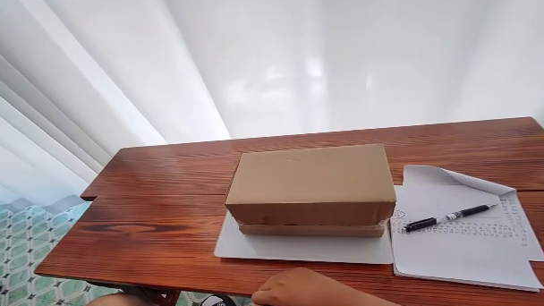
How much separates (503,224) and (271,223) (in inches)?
13.06

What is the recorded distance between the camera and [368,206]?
33.9 cm

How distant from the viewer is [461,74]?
24.92 inches

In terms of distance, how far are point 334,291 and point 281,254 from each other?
0.12m

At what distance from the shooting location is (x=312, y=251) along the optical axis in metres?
0.40

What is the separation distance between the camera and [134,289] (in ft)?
1.56

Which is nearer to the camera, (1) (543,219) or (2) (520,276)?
(2) (520,276)

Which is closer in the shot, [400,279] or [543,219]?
[400,279]

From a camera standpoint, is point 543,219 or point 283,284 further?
point 543,219

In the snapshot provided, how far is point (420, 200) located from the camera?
0.47m

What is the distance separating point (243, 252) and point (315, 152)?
22.6cm

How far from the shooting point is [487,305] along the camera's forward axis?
1.007 ft

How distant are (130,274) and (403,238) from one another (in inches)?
17.53

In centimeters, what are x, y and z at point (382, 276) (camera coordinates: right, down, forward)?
(15.0, 21.8, 36.0)

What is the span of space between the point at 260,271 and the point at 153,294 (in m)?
0.31

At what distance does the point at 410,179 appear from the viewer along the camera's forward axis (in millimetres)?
517

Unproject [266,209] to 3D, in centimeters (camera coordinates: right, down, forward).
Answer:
(-0.7, 9.9, 36.6)

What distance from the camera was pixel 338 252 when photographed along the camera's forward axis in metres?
0.39

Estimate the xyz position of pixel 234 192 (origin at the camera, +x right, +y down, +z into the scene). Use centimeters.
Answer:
(-5.1, 7.2, 38.2)

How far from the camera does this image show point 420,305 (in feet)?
1.02

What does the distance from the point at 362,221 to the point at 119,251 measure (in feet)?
1.41
